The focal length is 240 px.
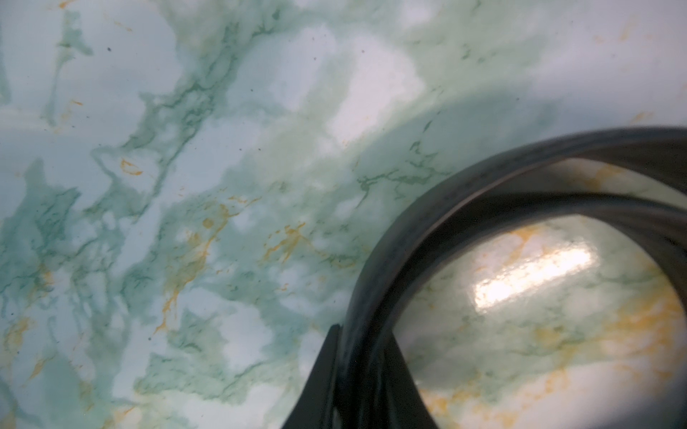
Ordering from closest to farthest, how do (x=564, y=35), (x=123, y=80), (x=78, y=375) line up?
(x=564, y=35), (x=123, y=80), (x=78, y=375)

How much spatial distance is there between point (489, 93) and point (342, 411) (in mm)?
105

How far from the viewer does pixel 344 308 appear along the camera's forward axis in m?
0.097

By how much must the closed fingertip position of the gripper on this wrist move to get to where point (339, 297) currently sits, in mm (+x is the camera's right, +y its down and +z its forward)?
(-5, -15, 1)

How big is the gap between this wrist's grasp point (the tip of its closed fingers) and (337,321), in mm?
9

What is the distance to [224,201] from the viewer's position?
101 mm

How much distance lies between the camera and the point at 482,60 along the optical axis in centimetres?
7.7

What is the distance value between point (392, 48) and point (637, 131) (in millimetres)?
76

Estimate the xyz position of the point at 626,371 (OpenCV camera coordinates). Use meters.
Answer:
(0.093, 0.054, 0.081)

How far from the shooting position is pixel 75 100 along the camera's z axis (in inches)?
4.25

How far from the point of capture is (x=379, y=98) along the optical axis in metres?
0.084

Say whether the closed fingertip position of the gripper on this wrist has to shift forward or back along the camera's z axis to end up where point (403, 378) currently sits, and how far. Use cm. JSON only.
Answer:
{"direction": "back", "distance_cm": 3.3}

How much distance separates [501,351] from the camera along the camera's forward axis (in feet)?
0.288

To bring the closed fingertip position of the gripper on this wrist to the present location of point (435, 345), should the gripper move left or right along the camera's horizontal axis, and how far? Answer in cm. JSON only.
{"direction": "right", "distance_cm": 3.1}

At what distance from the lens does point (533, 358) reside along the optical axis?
8.6 cm

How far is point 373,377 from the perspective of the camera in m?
0.069

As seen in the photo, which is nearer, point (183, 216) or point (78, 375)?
point (183, 216)

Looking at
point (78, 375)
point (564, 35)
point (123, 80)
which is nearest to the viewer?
point (564, 35)

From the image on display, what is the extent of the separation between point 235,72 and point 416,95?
0.069 m

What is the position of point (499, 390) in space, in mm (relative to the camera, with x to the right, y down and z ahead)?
(55, 65, 90)

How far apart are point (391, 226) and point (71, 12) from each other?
0.523ft

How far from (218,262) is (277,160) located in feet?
0.167

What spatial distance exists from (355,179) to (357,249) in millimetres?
25

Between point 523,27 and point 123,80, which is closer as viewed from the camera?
point 523,27

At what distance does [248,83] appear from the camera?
92mm

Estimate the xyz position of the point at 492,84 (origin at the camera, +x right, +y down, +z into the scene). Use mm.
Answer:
(45, -36, 77)
